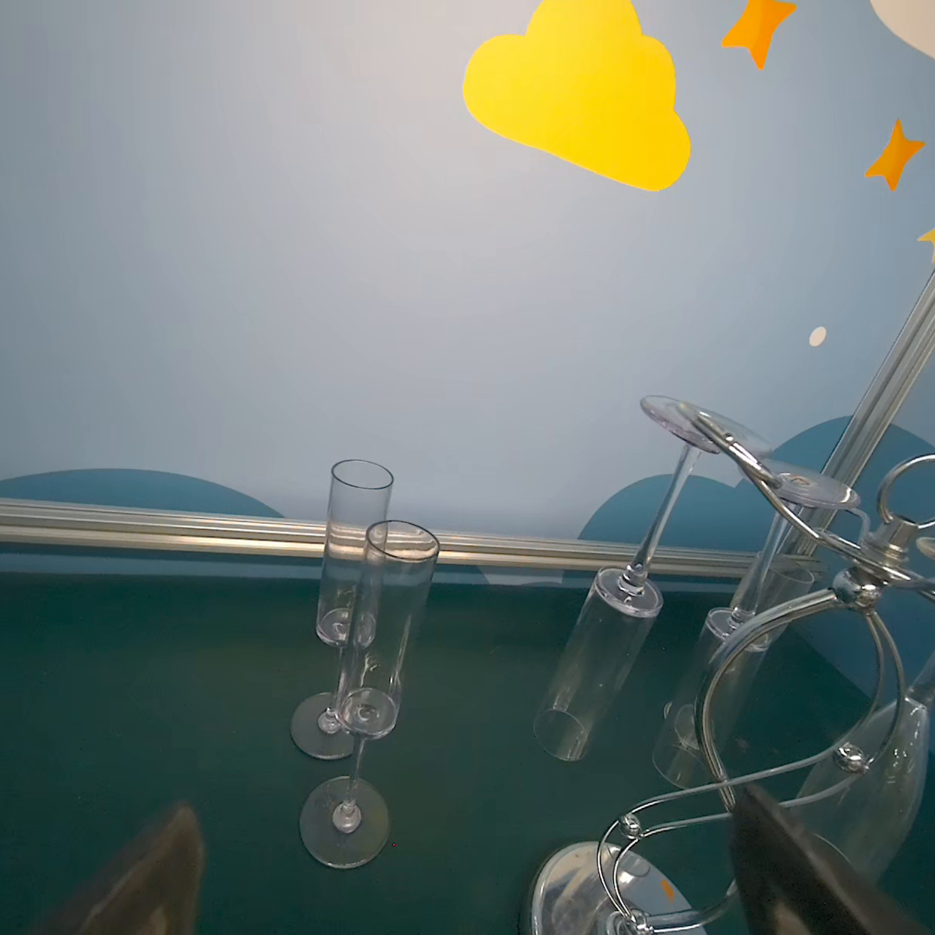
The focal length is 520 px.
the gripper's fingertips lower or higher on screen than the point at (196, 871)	higher
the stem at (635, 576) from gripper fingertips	28 cm
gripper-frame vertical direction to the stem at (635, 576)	down
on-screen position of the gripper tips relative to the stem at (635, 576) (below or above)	below
